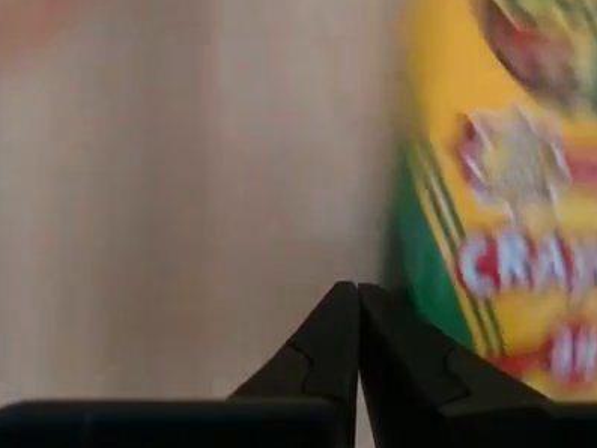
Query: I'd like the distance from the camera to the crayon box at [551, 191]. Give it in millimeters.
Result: 102
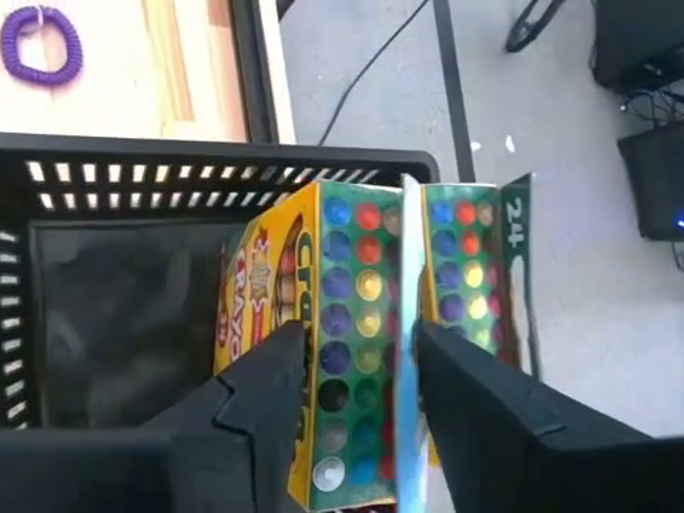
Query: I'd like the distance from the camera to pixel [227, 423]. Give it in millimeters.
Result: 60
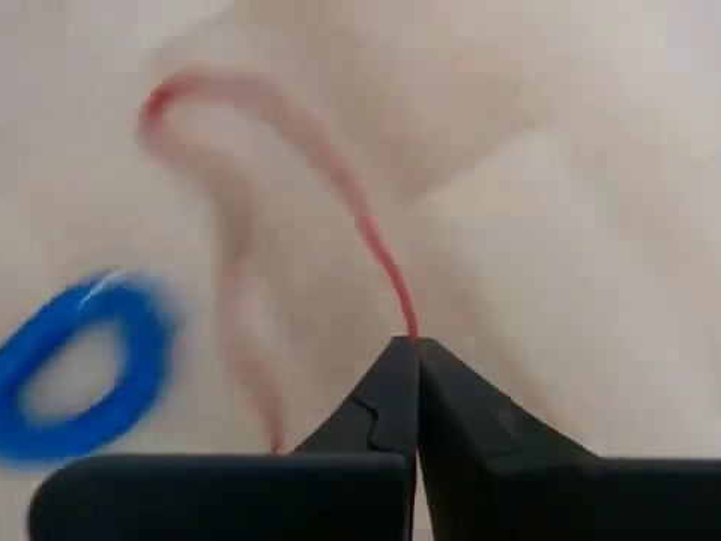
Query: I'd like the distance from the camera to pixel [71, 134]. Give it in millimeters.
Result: 142
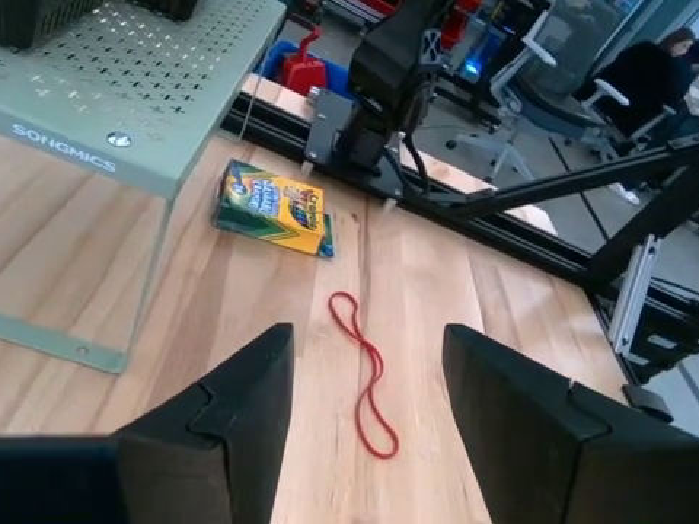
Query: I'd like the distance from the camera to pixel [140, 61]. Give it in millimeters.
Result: 247
